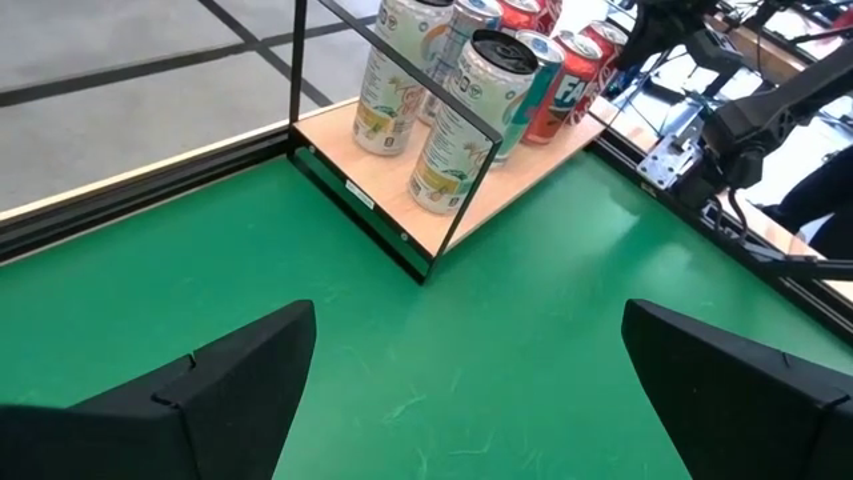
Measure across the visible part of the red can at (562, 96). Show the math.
Real size ≈ 12.2 cm
Edges: (548, 142), (582, 37)
Size in the image = √((582 - 548)² + (142 - 37)²) = 110 px
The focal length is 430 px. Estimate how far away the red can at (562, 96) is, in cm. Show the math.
Distance = focal length · real size / size in the image = 430 · 12.2 / 110 = 47.7 cm
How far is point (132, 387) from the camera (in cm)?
6.3
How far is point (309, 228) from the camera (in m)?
0.422
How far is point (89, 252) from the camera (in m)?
0.340
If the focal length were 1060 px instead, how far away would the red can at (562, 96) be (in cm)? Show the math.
Distance = focal length · real size / size in the image = 1060 · 12.2 / 110 = 117.6 cm
